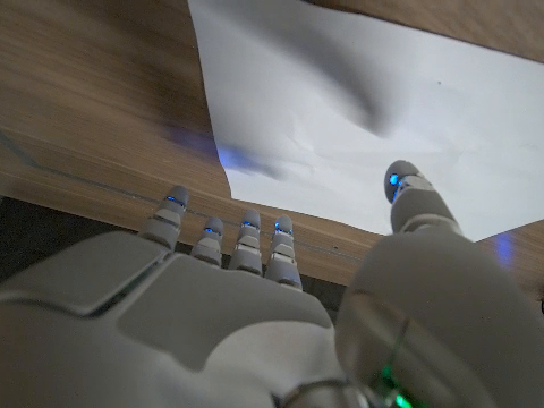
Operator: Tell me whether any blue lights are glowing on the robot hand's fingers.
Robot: Yes, there are.
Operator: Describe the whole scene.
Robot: A pale robotic hand with small glowing lights reaches over a wooden surface. A slightly wrinkled white sheet lies beneath it, with soft shadows falling across it. A dark area is visible below the edge of the wood.
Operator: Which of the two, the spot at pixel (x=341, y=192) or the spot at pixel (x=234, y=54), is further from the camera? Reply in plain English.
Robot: Between the spot at pixel (x=341, y=192) and the spot at pixel (x=234, y=54), the one lying at greater depth is the spot at pixel (x=341, y=192).
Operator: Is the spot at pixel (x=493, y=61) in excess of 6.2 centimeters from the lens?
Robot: yes
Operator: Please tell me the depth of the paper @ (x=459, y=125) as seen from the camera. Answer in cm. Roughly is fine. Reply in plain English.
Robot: In camera coordinates, the paper @ (x=459, y=125) has a depth of 13 centimeters.
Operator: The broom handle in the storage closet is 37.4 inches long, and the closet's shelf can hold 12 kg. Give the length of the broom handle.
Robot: 37.4 inches
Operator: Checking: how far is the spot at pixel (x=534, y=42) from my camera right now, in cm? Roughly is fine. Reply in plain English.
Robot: The spot at pixel (x=534, y=42) has a depth from the camera of 9 centimeters.
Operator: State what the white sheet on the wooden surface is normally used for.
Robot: It is normally used for writing, drawing or printing on.
